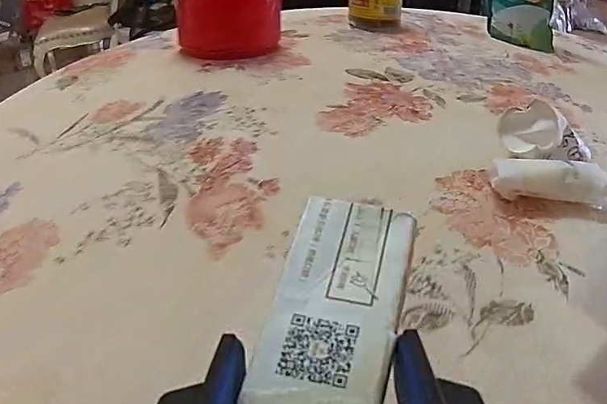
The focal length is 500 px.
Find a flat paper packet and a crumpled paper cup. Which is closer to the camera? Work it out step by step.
Flat paper packet: pixel (338, 308), depth ~ 11.9 cm
Crumpled paper cup: pixel (538, 131), depth ~ 35.5 cm
Comparison: 11.9 < 35.5
Answer: flat paper packet
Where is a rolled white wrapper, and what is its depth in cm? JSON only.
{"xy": [550, 182], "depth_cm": 32.2}
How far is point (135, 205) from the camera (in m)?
0.313
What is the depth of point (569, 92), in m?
0.570
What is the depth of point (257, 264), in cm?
26.8
